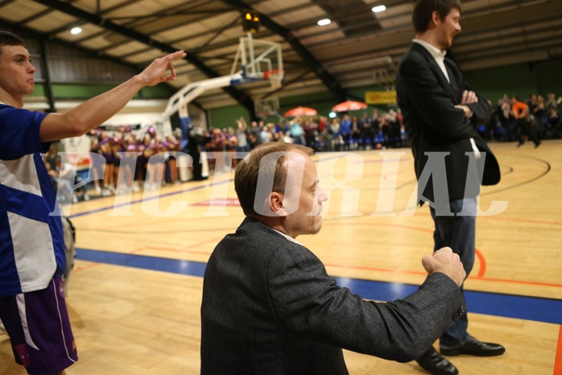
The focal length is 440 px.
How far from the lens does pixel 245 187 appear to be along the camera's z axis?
1.34 metres

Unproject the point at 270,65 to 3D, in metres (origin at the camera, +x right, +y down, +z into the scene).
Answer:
(-0.49, -5.95, 21.39)

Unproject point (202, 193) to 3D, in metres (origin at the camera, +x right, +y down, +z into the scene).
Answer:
(-2.15, 0.18, 11.96)

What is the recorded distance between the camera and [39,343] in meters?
2.10

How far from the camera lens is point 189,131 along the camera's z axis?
14406 millimetres

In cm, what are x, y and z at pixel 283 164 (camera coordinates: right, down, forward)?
(1, -7, 130)

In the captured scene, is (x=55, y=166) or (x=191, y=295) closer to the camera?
(x=191, y=295)

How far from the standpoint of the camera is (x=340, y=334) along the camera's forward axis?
113 centimetres

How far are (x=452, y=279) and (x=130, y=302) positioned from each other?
12.4 feet

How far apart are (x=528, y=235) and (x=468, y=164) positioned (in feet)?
10.7

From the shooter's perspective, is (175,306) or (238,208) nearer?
(175,306)

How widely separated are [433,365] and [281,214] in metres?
1.84

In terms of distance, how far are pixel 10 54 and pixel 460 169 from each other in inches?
94.9

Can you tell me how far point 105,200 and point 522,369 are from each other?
12.3 m

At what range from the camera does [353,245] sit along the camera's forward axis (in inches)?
216

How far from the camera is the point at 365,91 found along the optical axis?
27.2 metres

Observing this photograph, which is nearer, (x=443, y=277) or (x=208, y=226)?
(x=443, y=277)

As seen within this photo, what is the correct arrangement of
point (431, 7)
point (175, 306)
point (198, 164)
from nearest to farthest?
point (431, 7) < point (175, 306) < point (198, 164)

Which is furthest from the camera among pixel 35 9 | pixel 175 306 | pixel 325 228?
pixel 35 9

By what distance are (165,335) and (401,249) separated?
285cm

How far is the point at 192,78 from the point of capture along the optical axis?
2817cm

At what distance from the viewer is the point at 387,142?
68.4 ft

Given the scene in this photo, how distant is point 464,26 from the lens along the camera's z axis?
61.7ft
